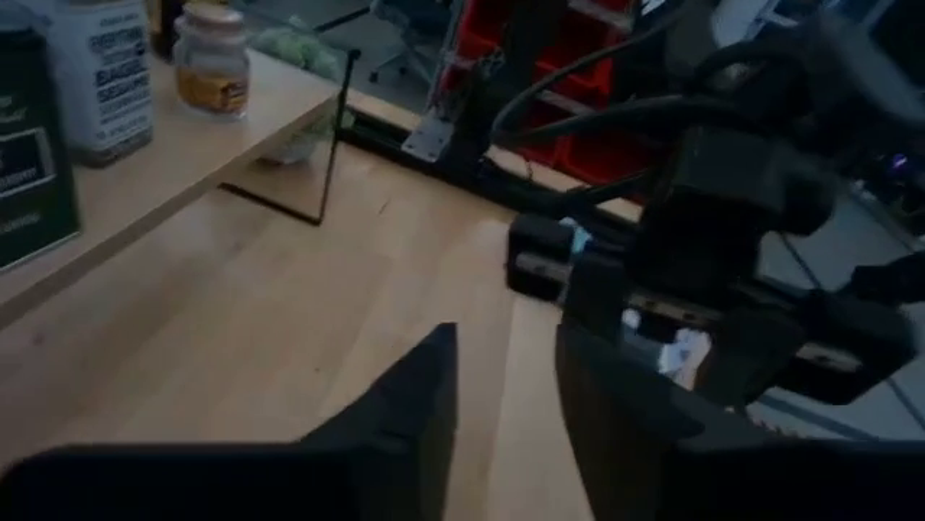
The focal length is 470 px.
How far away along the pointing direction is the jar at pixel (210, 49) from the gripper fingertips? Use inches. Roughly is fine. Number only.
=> 8
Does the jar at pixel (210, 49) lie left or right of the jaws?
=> left
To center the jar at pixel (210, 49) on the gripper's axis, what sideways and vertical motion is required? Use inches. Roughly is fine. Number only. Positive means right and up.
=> [-6, 3]
